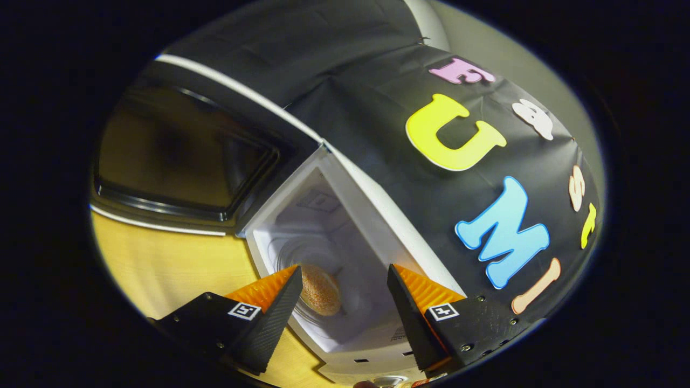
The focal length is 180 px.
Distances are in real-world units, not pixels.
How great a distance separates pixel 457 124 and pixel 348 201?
615 millimetres

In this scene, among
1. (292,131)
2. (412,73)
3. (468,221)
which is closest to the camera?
(292,131)

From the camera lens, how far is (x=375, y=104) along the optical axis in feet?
2.06

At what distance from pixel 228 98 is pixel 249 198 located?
16.1 cm

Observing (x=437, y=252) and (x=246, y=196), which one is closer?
(x=246, y=196)

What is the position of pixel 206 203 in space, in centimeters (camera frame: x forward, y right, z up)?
(19.8, -20.9, -1.0)

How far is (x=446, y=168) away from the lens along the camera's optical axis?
1.579 ft

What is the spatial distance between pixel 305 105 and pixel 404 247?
805 mm

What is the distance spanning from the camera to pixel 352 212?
180mm

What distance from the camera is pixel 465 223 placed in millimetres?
453

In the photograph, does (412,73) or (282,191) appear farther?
(412,73)

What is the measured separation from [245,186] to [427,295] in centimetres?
24.5

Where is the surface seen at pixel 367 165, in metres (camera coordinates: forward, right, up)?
(0.627, 0.084, 0.138)

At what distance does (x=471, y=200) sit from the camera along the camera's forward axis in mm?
459

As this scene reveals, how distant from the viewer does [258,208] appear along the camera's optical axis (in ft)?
0.80

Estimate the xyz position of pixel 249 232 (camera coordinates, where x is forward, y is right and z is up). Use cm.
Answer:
(26.3, -16.6, -6.9)

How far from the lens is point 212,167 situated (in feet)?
0.53

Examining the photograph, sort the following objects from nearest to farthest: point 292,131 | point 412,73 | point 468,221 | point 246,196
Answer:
point 292,131
point 246,196
point 468,221
point 412,73

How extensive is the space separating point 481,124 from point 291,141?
675 millimetres

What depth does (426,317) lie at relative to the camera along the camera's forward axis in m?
0.06

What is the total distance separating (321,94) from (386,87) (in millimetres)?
309

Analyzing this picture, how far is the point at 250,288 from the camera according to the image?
0.302 feet
